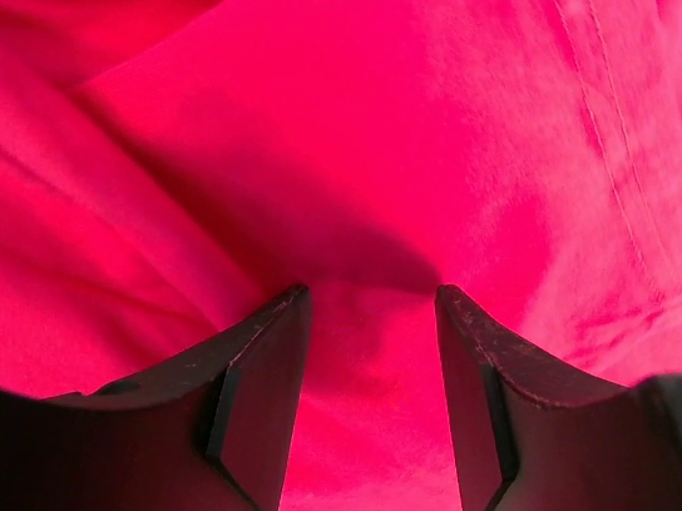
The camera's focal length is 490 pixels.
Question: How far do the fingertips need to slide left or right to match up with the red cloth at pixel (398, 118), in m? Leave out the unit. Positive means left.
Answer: -0.009

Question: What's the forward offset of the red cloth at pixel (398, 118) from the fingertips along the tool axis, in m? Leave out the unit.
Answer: 0.026

